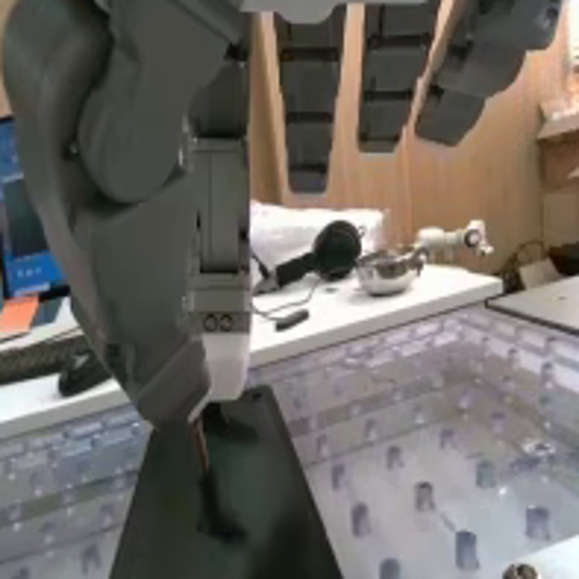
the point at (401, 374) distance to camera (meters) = 0.235
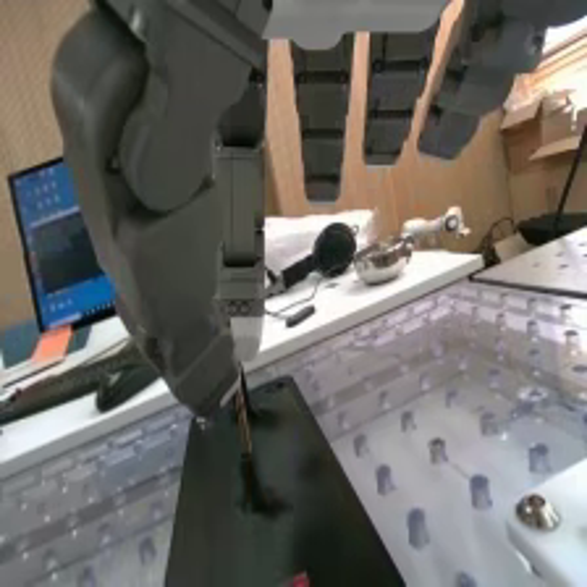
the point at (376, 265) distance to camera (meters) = 0.690
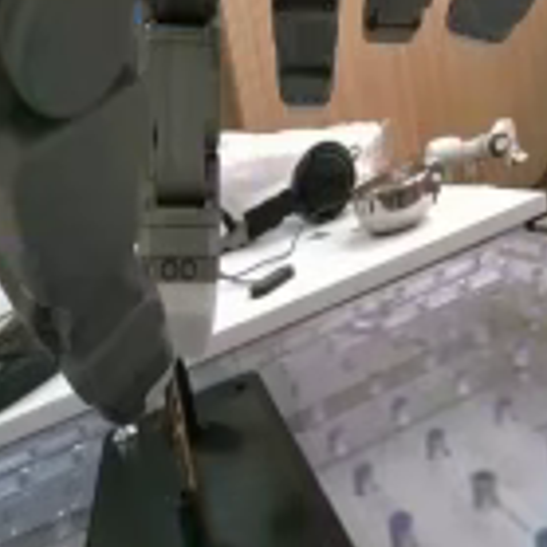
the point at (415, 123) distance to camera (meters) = 2.645
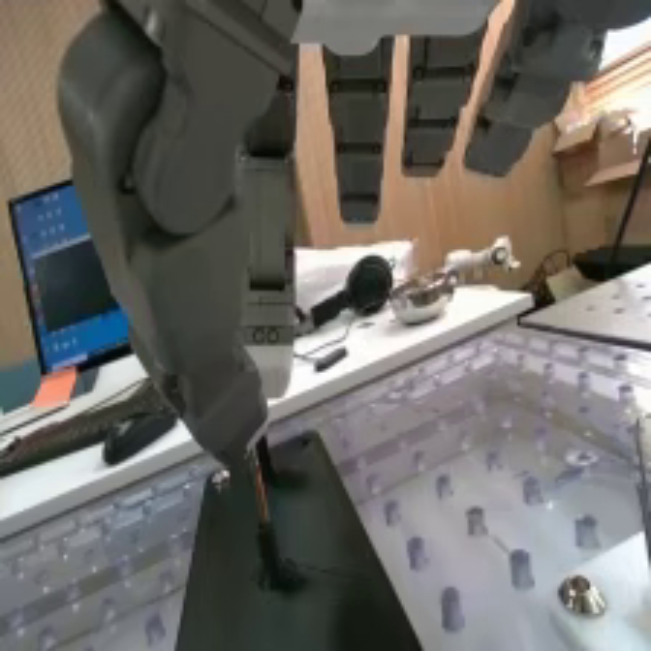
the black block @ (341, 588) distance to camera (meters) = 0.124
